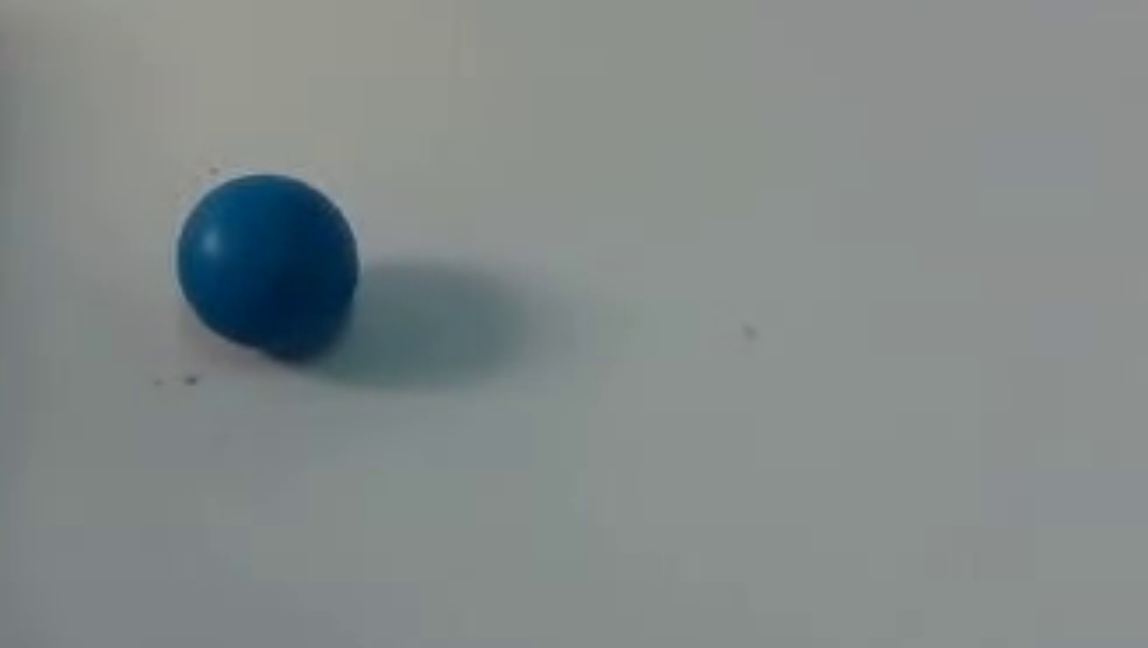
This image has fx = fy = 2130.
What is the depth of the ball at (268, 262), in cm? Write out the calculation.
Actual size ≈ 4.4 cm
Edges: (180, 233), (356, 292)
Size in pixels = √((356 - 180)² + (292 - 233)²) = 186 px
Depth = focal length × actual size / size in pixels = 2130 × 4.4 / 186 = 50.4 cm
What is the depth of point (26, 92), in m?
0.60
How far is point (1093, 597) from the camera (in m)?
0.46
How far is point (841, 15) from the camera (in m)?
0.59
